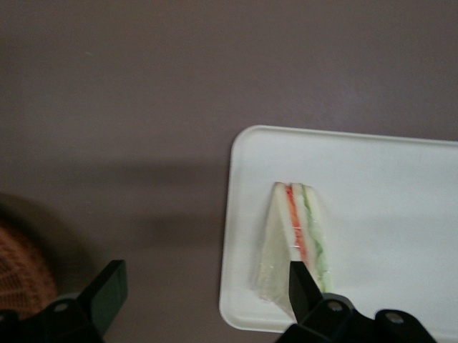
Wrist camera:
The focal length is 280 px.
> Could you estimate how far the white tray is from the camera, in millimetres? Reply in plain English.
The white tray has a depth from the camera of 347 mm.
